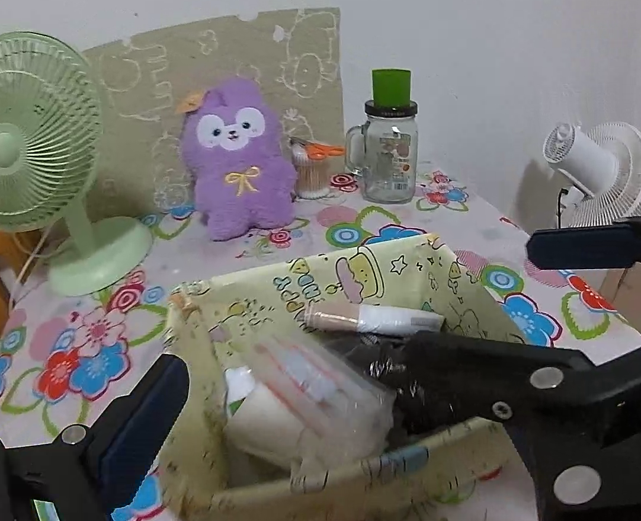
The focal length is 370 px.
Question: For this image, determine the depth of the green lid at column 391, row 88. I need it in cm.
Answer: Around 43 cm.

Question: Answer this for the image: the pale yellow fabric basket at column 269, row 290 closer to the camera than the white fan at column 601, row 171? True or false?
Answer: True

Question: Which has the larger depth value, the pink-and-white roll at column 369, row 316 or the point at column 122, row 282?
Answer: That's the point at column 122, row 282.

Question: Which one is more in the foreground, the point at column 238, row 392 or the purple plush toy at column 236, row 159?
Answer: That's the point at column 238, row 392.

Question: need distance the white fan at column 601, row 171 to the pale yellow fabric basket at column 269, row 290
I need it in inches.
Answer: I'd say 27 in.

